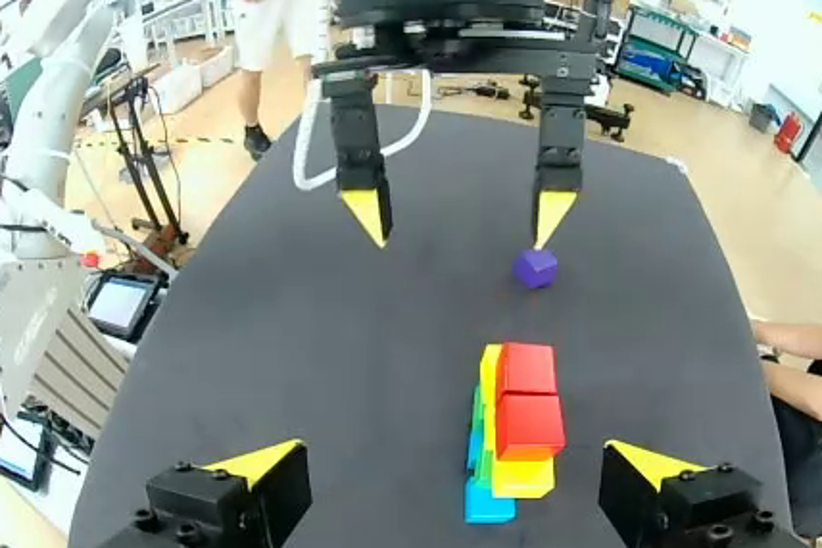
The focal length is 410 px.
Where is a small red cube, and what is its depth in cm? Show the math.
Location: (527, 420)
Opposite edges: (496, 427), (563, 427)
Span in the image = 563 - 496 = 67 px
Actual span ≈ 3.5 cm
Depth = focal length · actual span / span in the image = 410 · 3.5 / 67 = 21.4 cm
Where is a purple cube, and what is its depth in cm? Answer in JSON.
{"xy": [536, 266], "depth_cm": 39.4}
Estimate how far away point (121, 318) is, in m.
0.719
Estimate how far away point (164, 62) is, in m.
2.291
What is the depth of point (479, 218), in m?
0.469
